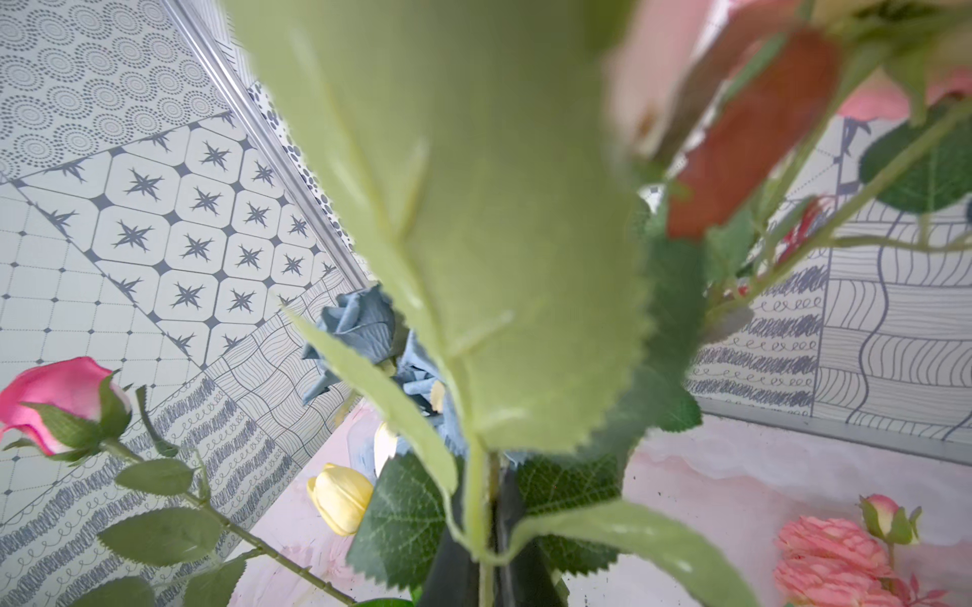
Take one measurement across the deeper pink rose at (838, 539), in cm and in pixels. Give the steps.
True size ≈ 3.4 cm
Endpoints: (834, 558), (843, 519)
Size in the image = sqrt((843 - 834)^2 + (558 - 519)^2) = 40 px
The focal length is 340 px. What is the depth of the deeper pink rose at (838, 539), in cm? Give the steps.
Distance from the camera = focal length * true size / size in the image = 340 * 3.4 / 40 = 28.9 cm
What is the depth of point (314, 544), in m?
0.547
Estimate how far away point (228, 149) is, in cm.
63.7
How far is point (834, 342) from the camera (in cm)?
35.2
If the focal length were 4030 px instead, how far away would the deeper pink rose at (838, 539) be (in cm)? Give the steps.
Distance from the camera = focal length * true size / size in the image = 4030 * 3.4 / 40 = 342.6 cm
